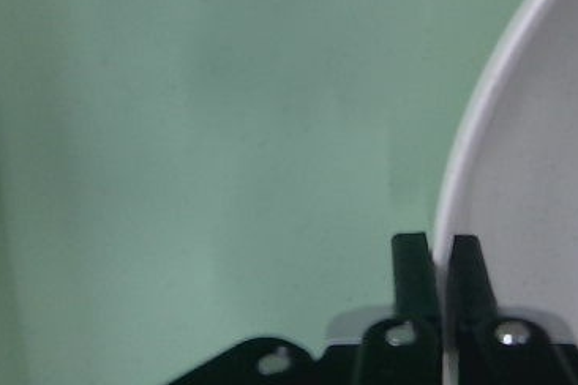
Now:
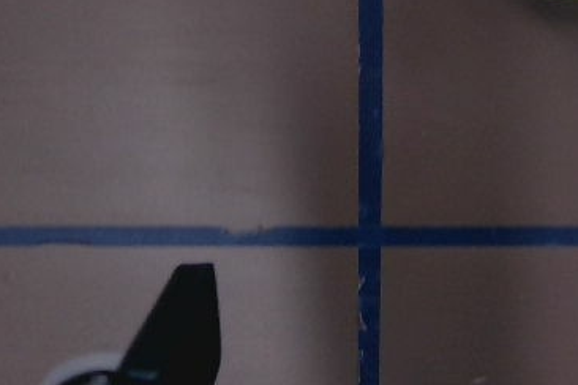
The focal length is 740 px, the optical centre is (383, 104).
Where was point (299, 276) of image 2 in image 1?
out of view
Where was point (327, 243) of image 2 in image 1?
out of view
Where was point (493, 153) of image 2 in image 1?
out of view
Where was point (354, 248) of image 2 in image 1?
out of view
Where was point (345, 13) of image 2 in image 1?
out of view
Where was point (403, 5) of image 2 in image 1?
out of view
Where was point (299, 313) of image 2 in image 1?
out of view
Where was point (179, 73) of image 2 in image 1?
out of view
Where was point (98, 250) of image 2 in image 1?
out of view
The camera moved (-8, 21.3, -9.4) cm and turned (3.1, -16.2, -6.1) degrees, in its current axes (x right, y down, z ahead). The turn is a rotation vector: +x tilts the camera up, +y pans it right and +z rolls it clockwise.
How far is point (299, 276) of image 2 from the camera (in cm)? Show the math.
In image 1: out of view, so can't triangulate
Depth by eye: about 32.1 cm
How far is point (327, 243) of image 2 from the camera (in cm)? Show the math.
In image 1: out of view, so can't triangulate
Depth by eye: about 31.7 cm
